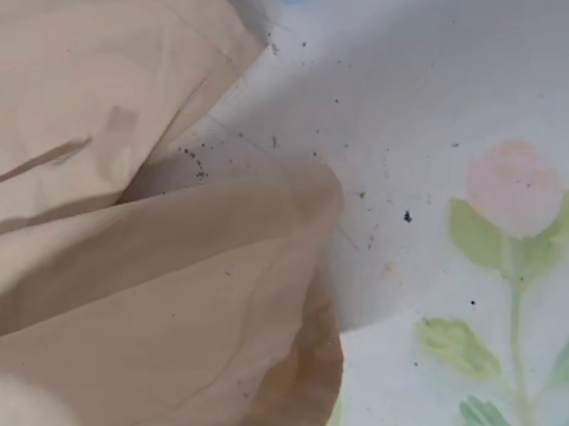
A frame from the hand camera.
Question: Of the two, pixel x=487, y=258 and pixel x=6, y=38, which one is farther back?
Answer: Pixel x=6, y=38 is further away.

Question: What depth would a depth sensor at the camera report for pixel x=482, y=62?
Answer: It's roughly 13.3 in from the lens.

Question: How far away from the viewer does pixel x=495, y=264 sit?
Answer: Pixel x=495, y=264 sits about 12.6 in away.

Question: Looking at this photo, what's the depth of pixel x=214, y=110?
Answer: Depth: 14.3 in.

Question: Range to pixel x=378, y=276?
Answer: Around 13.0 in.

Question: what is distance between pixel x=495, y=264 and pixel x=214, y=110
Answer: approx 7.0 in

